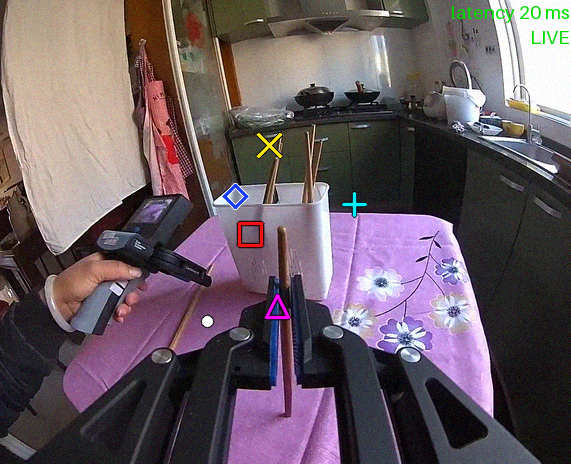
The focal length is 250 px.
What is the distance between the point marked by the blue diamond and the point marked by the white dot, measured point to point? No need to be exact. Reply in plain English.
The distance is about 0.19 m.

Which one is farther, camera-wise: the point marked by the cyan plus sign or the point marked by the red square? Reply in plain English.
The farther one is the point marked by the cyan plus sign.

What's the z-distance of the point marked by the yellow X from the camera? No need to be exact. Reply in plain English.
The depth is 1.77 m.

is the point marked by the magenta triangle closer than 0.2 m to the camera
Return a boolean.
True

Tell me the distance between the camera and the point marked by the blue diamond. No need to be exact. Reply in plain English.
0.35 m from the camera.

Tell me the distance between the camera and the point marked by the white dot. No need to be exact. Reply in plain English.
Looks like 0.35 m.

